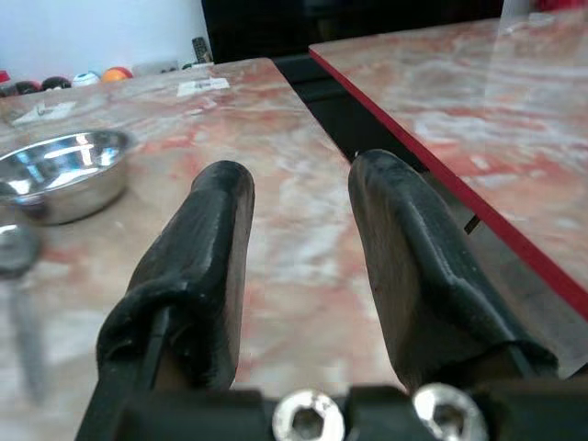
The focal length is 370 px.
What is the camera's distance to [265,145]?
421 millimetres

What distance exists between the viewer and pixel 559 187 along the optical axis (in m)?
0.28

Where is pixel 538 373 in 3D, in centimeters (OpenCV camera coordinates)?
(4.1, 2.7, 6.2)

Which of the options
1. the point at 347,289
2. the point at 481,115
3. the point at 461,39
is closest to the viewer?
the point at 347,289

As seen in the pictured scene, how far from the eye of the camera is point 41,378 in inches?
7.08

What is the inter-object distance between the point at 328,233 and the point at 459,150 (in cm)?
17.1

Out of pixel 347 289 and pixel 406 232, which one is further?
pixel 347 289

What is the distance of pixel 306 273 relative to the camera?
0.759 ft

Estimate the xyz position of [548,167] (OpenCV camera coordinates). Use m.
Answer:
(0.210, -0.040, 0.302)

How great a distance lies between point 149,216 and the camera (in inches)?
11.76

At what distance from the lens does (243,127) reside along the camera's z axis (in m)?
0.48

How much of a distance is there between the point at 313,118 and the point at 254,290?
0.32m

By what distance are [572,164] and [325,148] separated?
0.22 metres

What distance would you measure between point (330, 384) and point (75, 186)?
0.784 ft

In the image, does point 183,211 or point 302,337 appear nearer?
point 183,211

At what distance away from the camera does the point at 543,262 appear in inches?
8.87

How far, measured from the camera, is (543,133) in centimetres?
35.9
